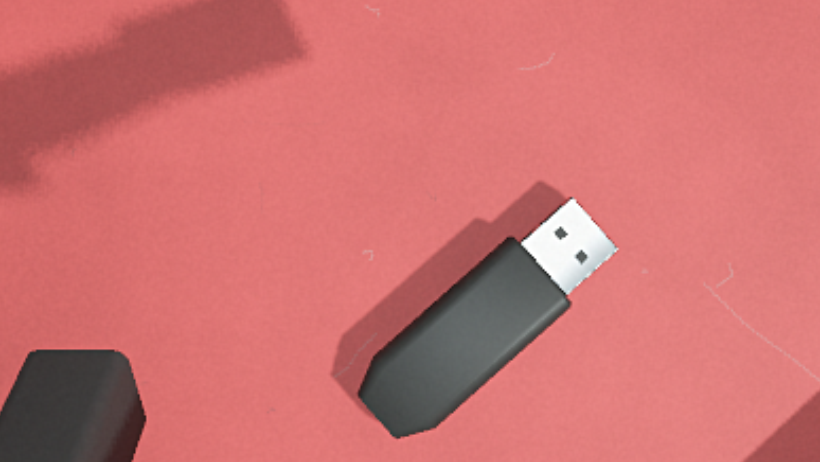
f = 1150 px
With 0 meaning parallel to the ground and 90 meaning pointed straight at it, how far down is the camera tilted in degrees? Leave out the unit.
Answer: 86
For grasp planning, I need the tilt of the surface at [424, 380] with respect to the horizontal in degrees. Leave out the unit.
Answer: 0
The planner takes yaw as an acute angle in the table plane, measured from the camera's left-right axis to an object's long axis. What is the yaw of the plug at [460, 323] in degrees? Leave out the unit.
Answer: 41
